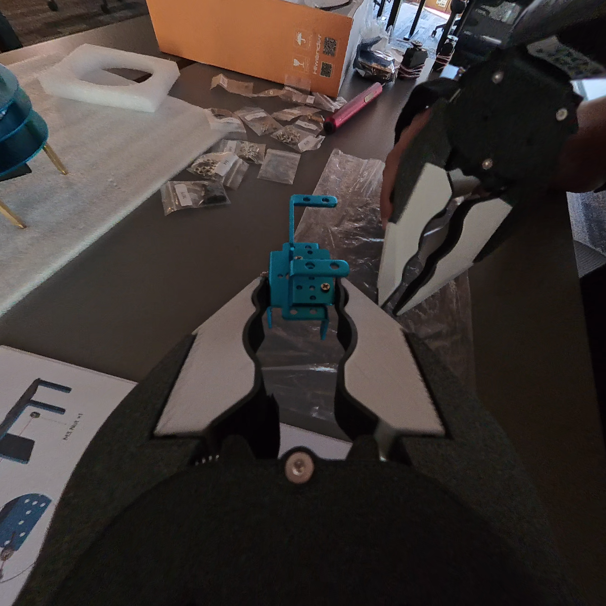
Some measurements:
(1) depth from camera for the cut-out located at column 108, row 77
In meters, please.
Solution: 0.333 m
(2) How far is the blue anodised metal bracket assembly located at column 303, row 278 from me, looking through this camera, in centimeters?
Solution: 12.8 cm
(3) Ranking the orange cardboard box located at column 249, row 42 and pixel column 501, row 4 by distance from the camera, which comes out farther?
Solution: Pixel column 501, row 4
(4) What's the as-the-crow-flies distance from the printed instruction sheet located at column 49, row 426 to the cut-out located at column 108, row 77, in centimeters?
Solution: 42.5 cm
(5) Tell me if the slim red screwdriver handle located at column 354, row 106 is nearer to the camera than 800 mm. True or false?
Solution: True
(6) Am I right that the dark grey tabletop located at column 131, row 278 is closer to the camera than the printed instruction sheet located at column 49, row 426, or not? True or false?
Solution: False
